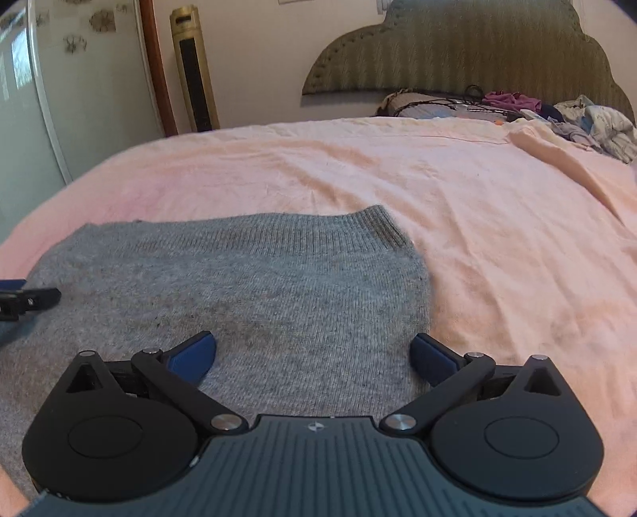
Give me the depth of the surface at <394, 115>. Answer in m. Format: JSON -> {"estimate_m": 0.993}
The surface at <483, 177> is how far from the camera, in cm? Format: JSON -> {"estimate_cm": 33.7}
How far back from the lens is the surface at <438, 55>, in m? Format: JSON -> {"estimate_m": 1.042}
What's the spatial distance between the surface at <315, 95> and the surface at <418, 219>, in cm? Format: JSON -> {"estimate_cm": 128.5}
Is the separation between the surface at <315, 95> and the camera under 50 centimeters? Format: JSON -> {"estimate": false}
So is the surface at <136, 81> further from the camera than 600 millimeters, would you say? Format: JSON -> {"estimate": true}
